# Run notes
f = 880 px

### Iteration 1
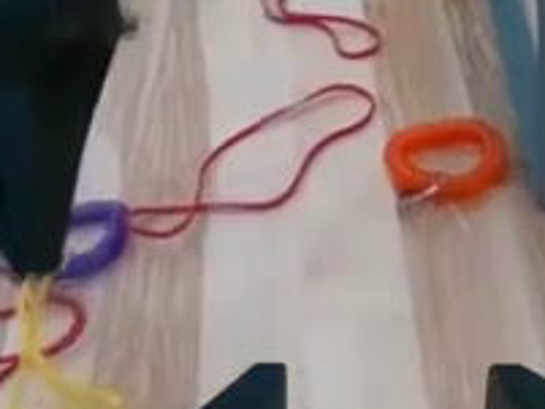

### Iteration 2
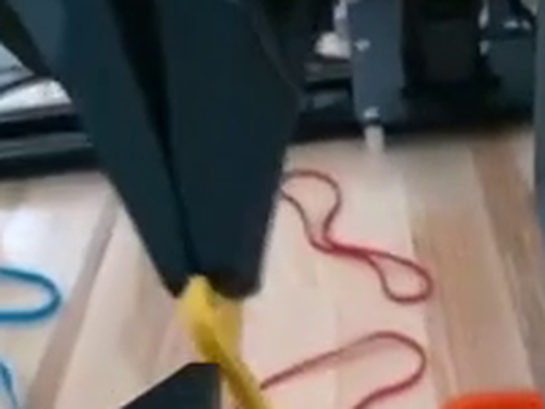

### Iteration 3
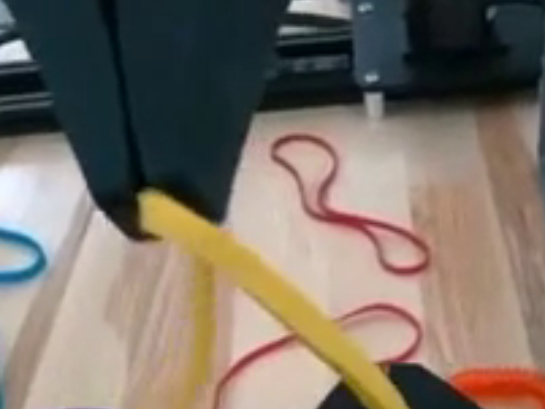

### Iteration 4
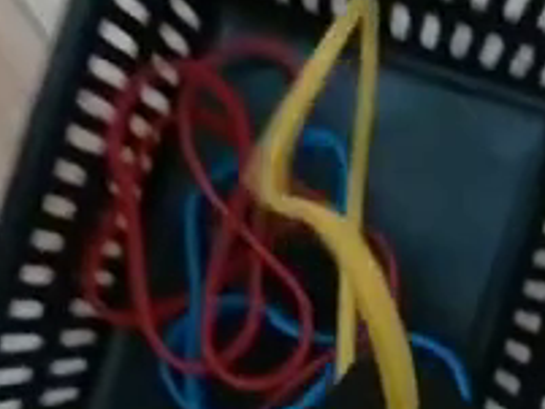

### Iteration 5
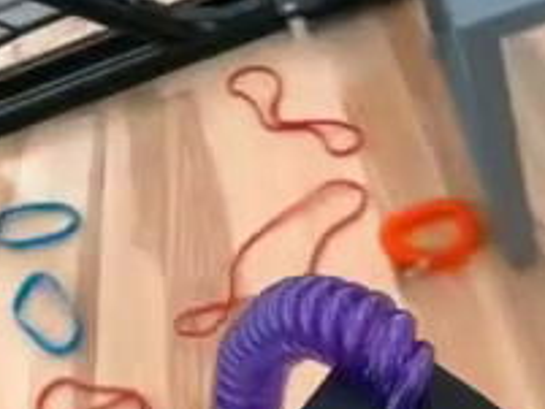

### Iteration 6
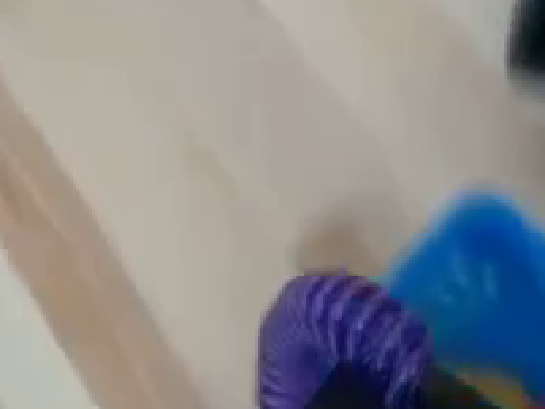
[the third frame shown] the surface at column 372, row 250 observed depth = 44.3 centimetres.
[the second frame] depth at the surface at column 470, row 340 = 40.7 centimetres.
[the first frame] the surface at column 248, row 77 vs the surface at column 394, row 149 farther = The surface at column 248, row 77.
